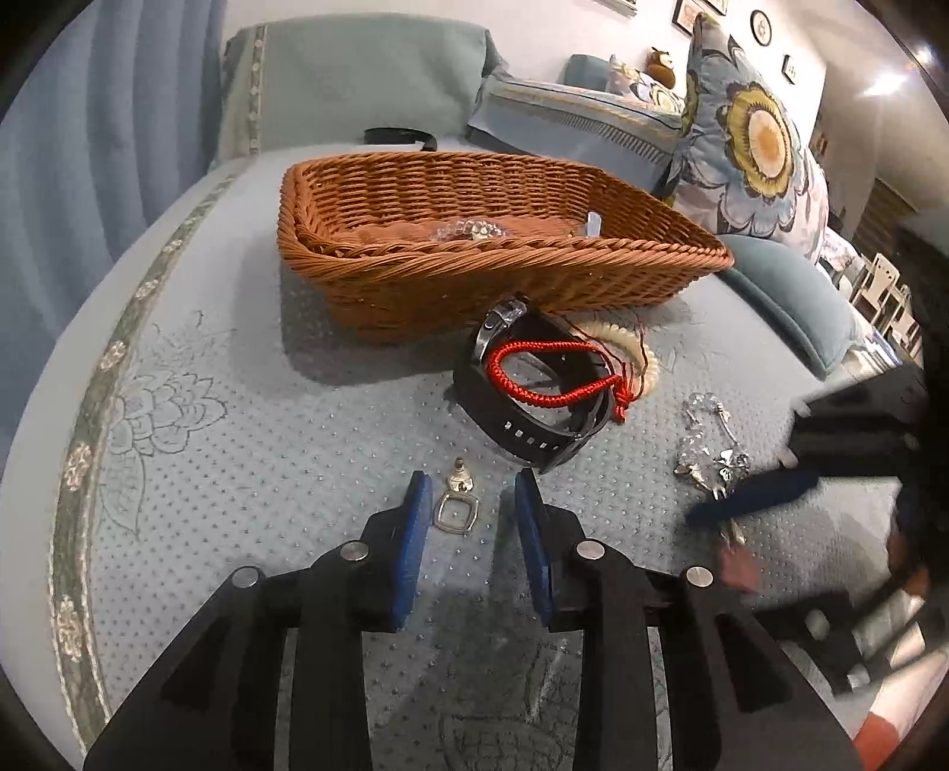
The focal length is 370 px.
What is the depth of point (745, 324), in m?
0.294
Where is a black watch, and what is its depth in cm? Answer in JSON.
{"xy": [534, 439], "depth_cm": 12.9}
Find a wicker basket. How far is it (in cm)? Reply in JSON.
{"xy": [505, 279], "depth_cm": 14.6}
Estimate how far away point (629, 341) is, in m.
0.194
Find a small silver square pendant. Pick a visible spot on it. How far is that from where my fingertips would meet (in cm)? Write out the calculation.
Where the fingertips would meet: pixel (473, 488), depth ~ 13.1 cm
Small silver square pendant: pixel (455, 513), depth ~ 12.3 cm
Forward = object depth - fingertip depth = 12.3 - 13.1 = -0.8 cm
Right of the fingertips ~ -0.6 cm
Down from the fingertips ~ 0.8 cm
Distance = sqrt(forward**2 + right**2 + down**2) = sqrt((-0.8)**2 + (-0.6)**2 + 0.8**2) = 1.3 cm
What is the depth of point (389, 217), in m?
0.258
